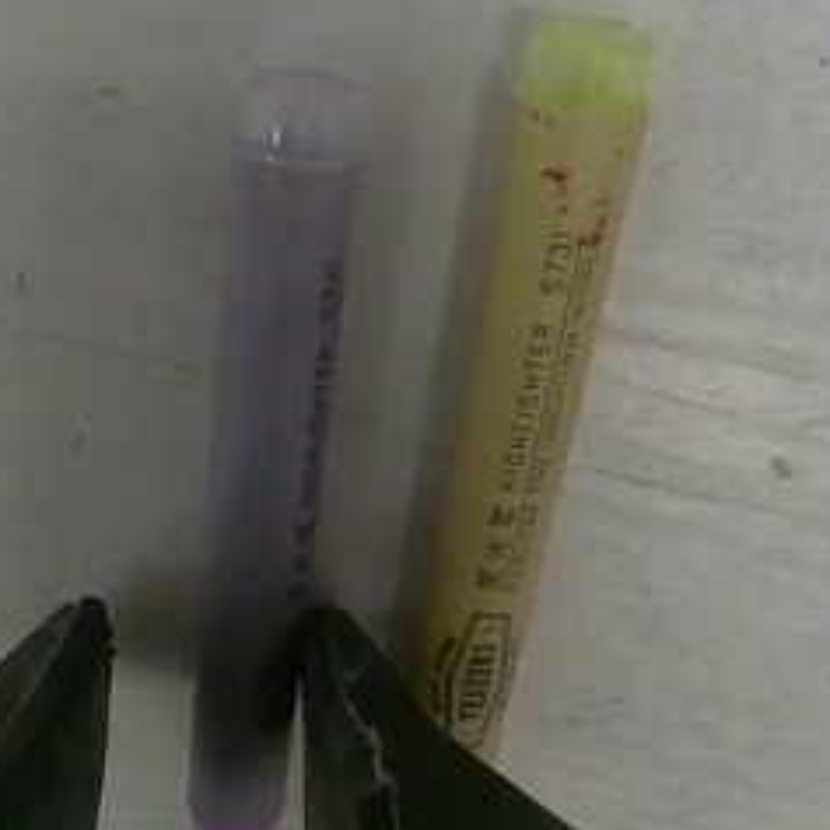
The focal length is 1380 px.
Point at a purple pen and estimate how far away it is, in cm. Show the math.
Position in the image: (271, 372)
Endpoints: (209, 510), (317, 521)
Span in pixels = √((317 − 209)² + (521 − 510)²) = 109 px
Actual span ≈ 1.1 cm
Distance = focal length × actual span / span in pixels = 1380 × 1.1 / 109 = 13.9 cm
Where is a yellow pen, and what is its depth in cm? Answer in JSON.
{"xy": [583, 85], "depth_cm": 11.0}
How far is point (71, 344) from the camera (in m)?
0.136
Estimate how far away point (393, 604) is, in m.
0.145
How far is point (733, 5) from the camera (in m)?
0.114
